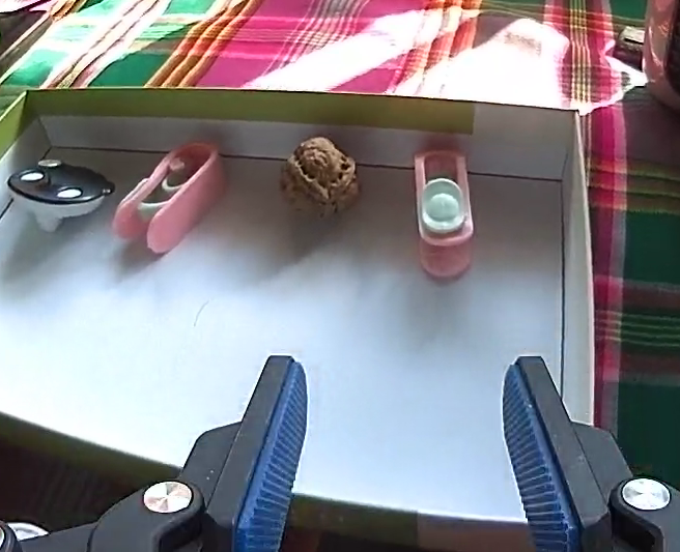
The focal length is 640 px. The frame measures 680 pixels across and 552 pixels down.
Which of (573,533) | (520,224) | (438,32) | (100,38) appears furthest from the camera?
(100,38)

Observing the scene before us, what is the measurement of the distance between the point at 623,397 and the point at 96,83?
0.965ft

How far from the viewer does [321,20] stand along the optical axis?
33.3cm

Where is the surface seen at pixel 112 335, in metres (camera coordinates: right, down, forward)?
(-0.080, 0.022, 0.214)

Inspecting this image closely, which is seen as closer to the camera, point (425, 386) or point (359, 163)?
point (425, 386)

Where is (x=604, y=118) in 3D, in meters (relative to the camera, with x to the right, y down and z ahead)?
(0.116, -0.068, 0.257)

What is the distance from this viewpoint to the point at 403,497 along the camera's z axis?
0.169m

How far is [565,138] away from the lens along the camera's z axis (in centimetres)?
21.7

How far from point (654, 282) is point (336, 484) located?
126 mm

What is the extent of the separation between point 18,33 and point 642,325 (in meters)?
0.388

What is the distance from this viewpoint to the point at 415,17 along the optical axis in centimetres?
32.3

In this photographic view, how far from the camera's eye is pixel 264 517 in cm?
8.7

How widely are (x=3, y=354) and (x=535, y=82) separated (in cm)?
25.5

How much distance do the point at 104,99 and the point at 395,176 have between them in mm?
129

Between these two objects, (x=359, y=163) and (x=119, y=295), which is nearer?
(x=119, y=295)

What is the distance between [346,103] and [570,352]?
0.119 metres

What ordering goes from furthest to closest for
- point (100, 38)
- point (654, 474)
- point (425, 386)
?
point (100, 38)
point (425, 386)
point (654, 474)

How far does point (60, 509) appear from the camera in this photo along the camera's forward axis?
17.7cm

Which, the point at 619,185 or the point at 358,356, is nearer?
the point at 358,356

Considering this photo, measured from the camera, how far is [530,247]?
215 mm

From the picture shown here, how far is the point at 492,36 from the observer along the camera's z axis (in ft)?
0.999

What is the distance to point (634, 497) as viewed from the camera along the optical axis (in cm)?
7.6

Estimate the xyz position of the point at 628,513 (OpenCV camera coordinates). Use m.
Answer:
(0.037, 0.032, 0.074)
